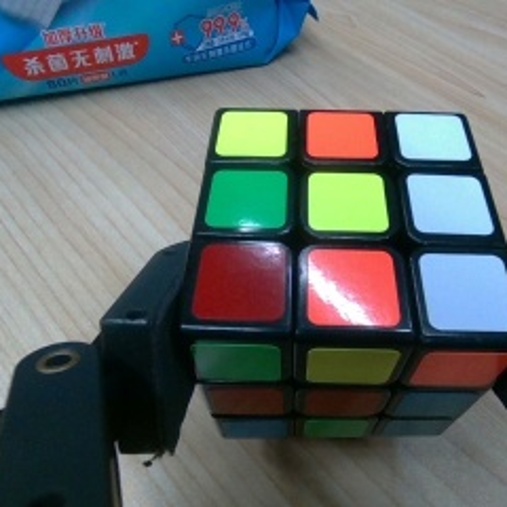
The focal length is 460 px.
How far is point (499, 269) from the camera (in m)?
0.069
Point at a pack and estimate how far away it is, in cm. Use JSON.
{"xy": [55, 47], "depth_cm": 19.4}
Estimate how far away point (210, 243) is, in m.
0.071
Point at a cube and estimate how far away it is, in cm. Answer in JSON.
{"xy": [341, 180], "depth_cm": 7.8}
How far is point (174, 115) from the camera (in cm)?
21.8
